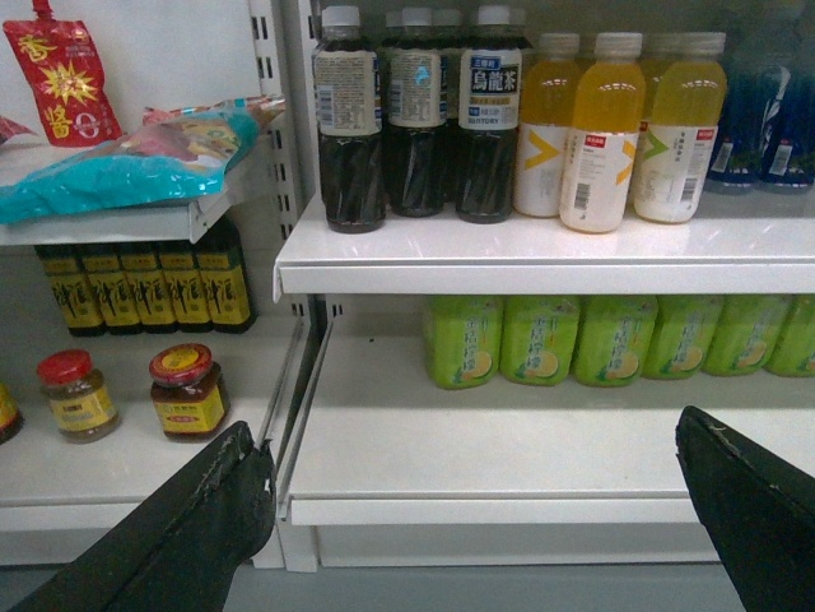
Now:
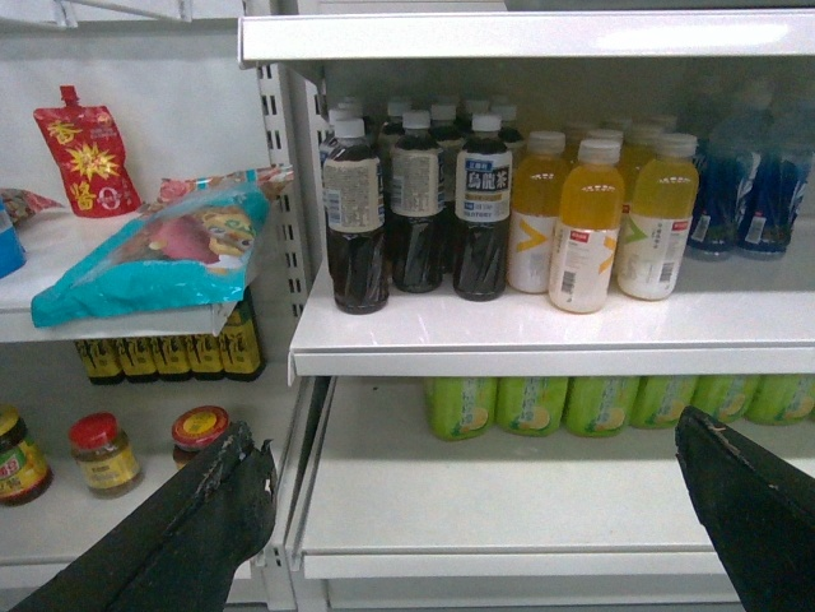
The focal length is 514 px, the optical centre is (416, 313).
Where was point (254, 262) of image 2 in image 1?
[239, 181]
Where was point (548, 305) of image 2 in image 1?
[558, 227]
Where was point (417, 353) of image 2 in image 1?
[415, 267]
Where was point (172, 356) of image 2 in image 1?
[156, 305]
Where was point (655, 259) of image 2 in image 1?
[676, 174]
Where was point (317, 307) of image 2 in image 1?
[308, 228]
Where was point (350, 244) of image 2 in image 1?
[344, 149]
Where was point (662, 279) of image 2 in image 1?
[684, 198]
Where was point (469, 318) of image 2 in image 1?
[472, 238]
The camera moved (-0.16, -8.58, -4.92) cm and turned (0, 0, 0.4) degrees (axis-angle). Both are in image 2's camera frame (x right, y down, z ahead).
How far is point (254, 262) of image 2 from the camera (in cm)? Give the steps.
In image 1: (239, 181)
Lens distortion: small
Corrected for the turn = (239, 181) rotated by (0, 0, -0.4) degrees = (238, 182)
Parallax in y = 182 - 262 = -80 px
Pixels from centre = 182 - 313 = -131 px
Depth = (focal length * move down - pixels from centre * move ahead) / parallax = (514 * (-8.58) - (-131) * (-4.92)) / (-80) = (-4410.12 - 644.52) / (-80) = -5054.64 / (-80) = 63.2 cm
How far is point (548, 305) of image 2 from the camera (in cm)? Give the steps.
In image 1: (558, 227)
Lens distortion: small
Corrected for the turn = (558, 227) rotated by (0, 0, -0.4) degrees = (557, 226)
Parallax in y = 226 - 305 = -79 px
Pixels from centre = 226 - 313 = -87 px
Depth = (focal length * move down - pixels from centre * move ahead) / parallax = (514 * (-8.58) - (-87) * (-4.92)) / (-79) = (-4410.12 - 428.04) / (-79) = -4838.16 / (-79) = 61.2 cm
